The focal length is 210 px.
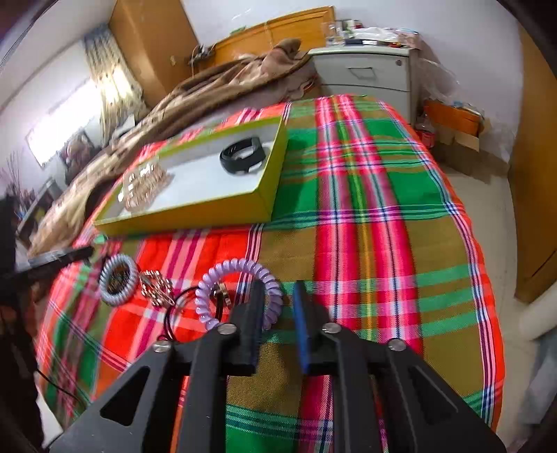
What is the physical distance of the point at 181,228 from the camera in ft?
0.640

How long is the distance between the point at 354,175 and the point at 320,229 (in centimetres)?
6.8

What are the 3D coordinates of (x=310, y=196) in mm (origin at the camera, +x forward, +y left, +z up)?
(179, -28, 32)

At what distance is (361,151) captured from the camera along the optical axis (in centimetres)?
20.1

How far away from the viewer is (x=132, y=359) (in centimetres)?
12.2

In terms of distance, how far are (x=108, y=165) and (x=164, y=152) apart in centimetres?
74.8

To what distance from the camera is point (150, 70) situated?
1313 mm

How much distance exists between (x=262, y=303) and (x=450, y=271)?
120mm

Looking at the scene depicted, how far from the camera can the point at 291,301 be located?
0.129 metres

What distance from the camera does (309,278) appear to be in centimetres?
13.5

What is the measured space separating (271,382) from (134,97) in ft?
9.525

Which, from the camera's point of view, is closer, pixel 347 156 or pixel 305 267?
pixel 305 267

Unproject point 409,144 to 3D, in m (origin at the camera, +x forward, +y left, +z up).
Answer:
(0.191, -0.148, 0.101)

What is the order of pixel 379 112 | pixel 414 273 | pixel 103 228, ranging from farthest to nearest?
pixel 379 112, pixel 103 228, pixel 414 273

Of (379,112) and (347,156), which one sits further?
(379,112)

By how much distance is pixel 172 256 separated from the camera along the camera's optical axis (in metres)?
0.182

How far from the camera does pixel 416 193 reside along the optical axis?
149mm

